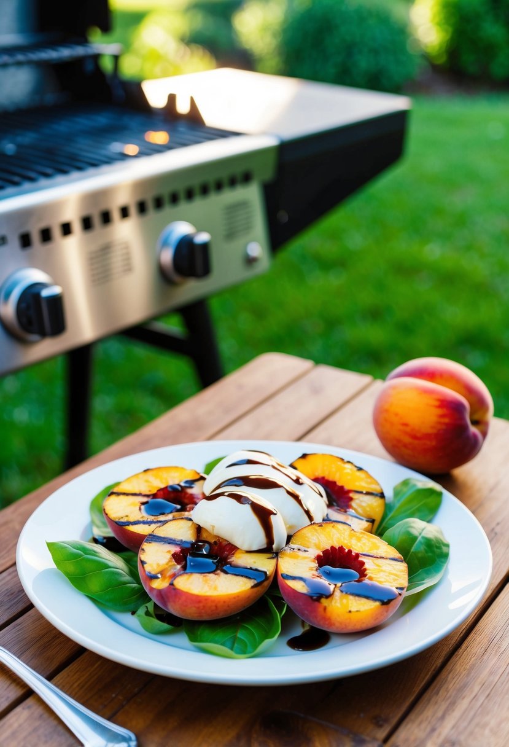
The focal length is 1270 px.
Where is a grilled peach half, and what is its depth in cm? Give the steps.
Pixel: (201, 571)
Opposite edges: (138, 557), (268, 585)
Span in pixels = sqrt((268 - 138)^2 + (585 - 557)^2) = 133 px
Actual span: about 7.1 cm
Distance from the camera = focal length * actual span / span in pixels = 1270 * 7.1 / 133 = 67.8 cm
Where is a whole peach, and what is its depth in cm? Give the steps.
Pixel: (433, 414)
Opposite edges: (373, 421), (492, 406)
Span in pixels = sqrt((492 - 373)^2 + (421 - 406)^2) = 120 px
Actual span: about 8.1 cm
Distance from the camera = focal length * actual span / span in pixels = 1270 * 8.1 / 120 = 85.7 cm
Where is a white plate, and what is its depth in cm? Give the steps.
Pixel: (277, 657)
Opposite edges: (20, 571), (479, 597)
Span in pixels = sqrt((479 - 20)^2 + (597 - 571)^2) = 460 px
Actual span: about 24.9 cm
Distance from the camera = focal length * actual span / span in pixels = 1270 * 24.9 / 460 = 68.7 cm
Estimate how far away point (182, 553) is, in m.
0.688
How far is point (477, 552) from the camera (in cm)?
72.9
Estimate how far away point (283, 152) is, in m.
1.131
